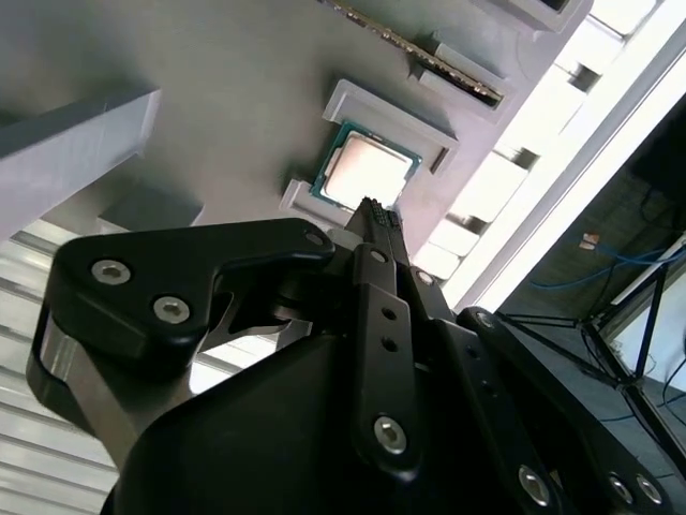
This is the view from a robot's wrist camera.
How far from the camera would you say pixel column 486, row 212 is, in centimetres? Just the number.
21.5

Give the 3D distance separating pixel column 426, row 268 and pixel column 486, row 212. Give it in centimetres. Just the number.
4.4

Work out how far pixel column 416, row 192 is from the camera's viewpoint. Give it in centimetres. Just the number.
20.2

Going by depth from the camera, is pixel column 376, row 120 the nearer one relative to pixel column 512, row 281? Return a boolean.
true

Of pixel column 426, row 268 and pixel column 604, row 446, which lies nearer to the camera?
pixel column 604, row 446

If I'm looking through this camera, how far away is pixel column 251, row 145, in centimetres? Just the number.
19.4

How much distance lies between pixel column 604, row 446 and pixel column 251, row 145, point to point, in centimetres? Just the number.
17.0

